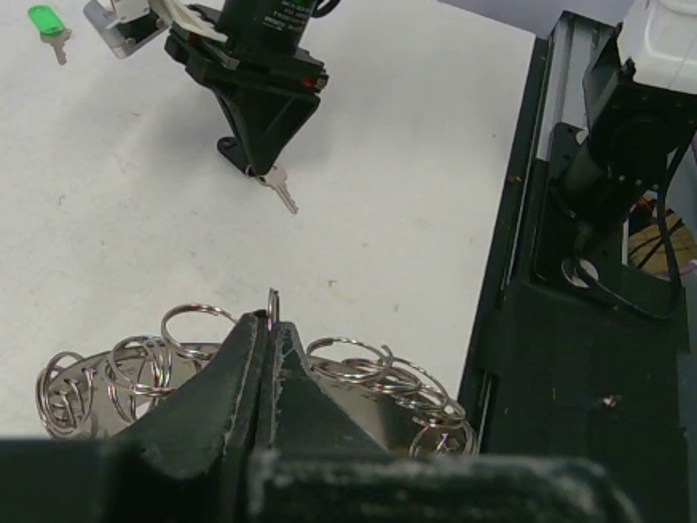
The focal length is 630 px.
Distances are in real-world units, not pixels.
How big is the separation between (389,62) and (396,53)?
0.068 ft

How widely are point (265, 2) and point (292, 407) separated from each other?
349mm

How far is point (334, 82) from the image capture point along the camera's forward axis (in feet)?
1.942

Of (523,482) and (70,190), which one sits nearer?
(523,482)

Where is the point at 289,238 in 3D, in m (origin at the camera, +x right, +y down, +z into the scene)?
(-0.045, -0.017, 0.472)

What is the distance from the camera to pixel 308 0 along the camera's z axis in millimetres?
395

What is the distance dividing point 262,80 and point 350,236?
0.449 feet

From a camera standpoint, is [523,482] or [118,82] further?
[118,82]

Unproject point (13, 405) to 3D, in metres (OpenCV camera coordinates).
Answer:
(-0.199, 0.086, 0.354)

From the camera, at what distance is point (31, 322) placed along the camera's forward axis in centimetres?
38.6

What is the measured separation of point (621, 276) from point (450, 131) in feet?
0.630

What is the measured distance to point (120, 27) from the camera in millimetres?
350

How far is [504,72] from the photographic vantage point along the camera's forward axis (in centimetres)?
65.9

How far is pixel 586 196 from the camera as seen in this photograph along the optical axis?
519mm

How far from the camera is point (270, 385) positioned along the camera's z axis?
0.100m

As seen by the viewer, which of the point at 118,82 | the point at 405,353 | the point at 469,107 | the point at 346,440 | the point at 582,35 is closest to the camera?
the point at 346,440

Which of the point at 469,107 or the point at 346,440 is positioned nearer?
the point at 346,440

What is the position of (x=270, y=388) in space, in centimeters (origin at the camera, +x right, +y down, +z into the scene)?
(-1.3, 2.0, 9.9)

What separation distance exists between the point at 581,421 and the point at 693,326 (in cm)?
14.6

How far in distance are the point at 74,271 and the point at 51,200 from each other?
0.221ft

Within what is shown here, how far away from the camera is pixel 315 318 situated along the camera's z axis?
43.6 centimetres

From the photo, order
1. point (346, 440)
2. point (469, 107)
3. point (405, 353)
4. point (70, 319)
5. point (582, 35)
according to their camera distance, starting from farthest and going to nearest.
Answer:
point (582, 35) → point (469, 107) → point (405, 353) → point (70, 319) → point (346, 440)

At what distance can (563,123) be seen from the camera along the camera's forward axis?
2.018ft
